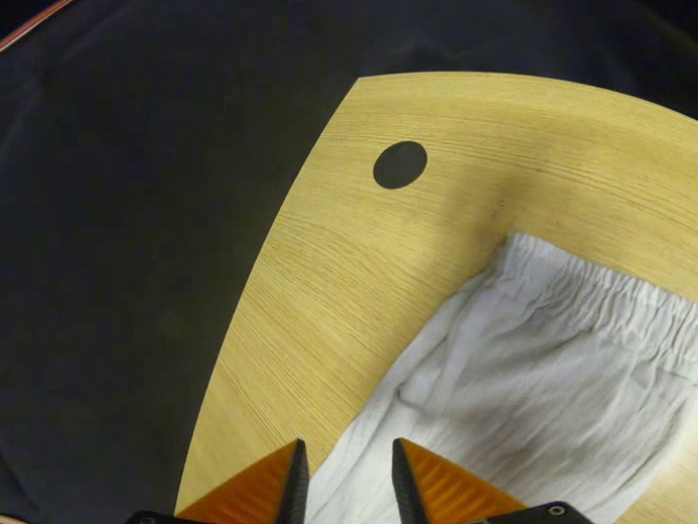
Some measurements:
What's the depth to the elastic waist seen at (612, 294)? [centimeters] Approx. 13.9 cm.
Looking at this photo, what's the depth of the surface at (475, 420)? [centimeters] Approx. 15.9 cm.
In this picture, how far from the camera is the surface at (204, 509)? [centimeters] Approx. 6.5 cm.
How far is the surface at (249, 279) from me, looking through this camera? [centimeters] Approx. 38.0 cm.
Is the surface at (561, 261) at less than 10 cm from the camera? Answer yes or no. No.
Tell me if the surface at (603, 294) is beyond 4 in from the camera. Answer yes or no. Yes.
